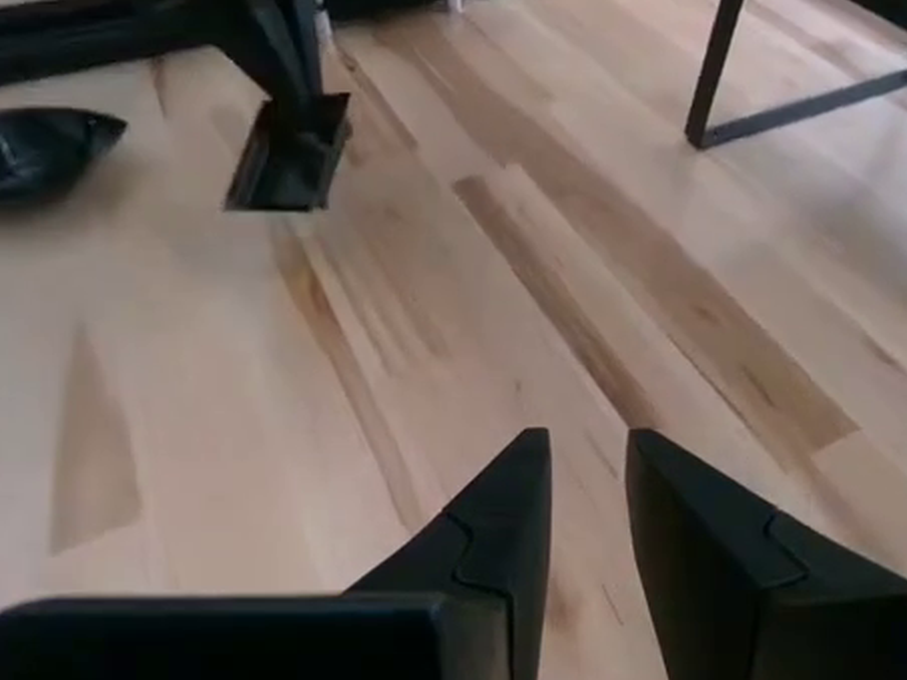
**Along the approach direction, how far must the gripper still advance to reach the leaf-shaped plate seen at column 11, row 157? Measure in centimetres.**
That'd be 26.1 centimetres.

**Up or down in my own frame, to aim at the leaf-shaped plate?**
Should be up.

**Would lining up on the leaf-shaped plate mean heading right?**
No

